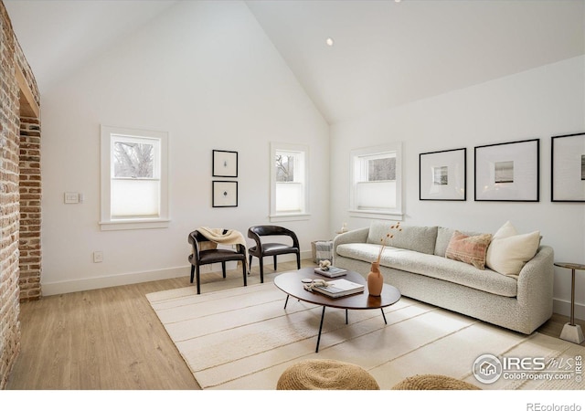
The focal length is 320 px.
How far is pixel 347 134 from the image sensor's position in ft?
18.8

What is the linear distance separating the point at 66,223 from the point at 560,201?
17.8 feet

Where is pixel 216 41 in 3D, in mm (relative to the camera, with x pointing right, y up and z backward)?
(-1131, 2432, -4793)

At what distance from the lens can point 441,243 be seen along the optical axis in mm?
3863

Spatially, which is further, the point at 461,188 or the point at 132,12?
the point at 461,188

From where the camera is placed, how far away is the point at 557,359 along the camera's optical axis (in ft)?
7.72

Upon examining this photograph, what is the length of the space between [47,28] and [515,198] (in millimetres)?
4653

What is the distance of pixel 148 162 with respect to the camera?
4.50 metres

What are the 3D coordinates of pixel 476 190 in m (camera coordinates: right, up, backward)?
(2.23, 0.18, -3.92)

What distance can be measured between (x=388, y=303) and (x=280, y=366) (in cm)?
95

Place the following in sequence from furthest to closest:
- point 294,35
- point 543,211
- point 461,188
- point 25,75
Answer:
point 294,35
point 461,188
point 543,211
point 25,75

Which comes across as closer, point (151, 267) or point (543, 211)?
point (543, 211)

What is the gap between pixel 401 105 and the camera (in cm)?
482

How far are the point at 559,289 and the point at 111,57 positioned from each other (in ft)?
18.7

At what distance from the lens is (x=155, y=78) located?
437 cm

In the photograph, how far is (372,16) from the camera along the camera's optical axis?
154 inches

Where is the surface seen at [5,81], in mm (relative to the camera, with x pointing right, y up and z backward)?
(-1801, 776, -2025)

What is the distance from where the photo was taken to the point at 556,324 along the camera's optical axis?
9.75 ft

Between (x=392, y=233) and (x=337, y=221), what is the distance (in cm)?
162

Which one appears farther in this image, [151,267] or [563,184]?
[151,267]

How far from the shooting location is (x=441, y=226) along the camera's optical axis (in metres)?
4.34

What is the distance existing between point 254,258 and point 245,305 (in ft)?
6.29

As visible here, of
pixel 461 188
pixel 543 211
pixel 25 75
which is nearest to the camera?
pixel 25 75
